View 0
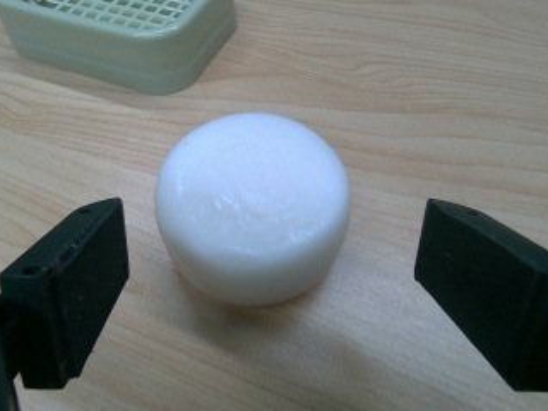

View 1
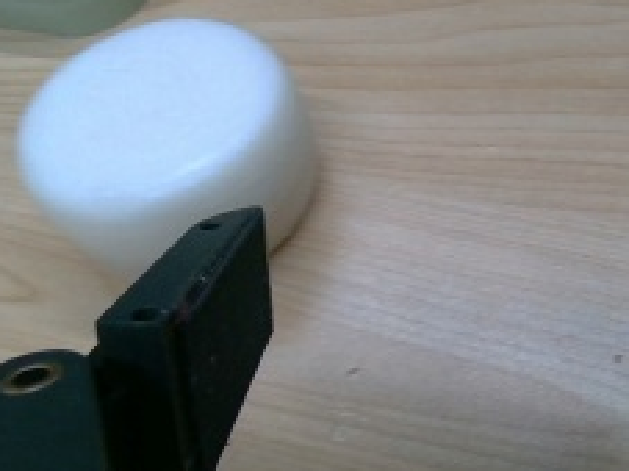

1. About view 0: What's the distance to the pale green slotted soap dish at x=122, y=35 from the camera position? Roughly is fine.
0.17 m
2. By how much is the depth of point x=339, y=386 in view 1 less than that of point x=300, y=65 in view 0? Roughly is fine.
0.07 m
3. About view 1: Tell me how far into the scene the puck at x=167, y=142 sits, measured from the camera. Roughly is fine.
0.13 m
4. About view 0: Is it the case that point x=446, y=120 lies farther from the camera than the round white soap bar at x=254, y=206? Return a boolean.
true
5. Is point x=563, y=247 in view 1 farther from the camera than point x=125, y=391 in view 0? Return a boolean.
true
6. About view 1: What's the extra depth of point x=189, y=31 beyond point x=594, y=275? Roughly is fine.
0.02 m
